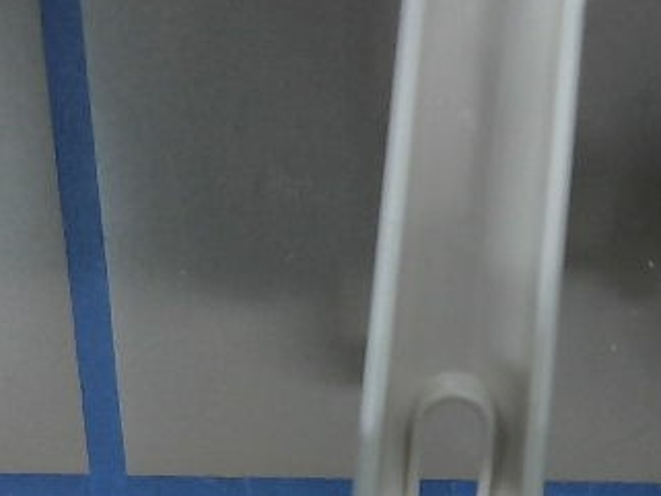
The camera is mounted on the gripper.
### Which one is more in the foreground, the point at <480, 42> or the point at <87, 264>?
point at <480, 42>

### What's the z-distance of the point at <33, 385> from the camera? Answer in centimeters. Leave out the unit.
25.8

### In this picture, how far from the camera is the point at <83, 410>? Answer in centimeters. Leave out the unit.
25.7

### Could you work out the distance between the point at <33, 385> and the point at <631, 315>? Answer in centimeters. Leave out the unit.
15.2

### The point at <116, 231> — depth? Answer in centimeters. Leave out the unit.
24.6

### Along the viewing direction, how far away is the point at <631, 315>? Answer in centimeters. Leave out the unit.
23.0

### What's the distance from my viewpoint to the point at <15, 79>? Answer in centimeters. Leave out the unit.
24.1

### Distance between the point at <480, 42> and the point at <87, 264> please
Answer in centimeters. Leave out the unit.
11.1

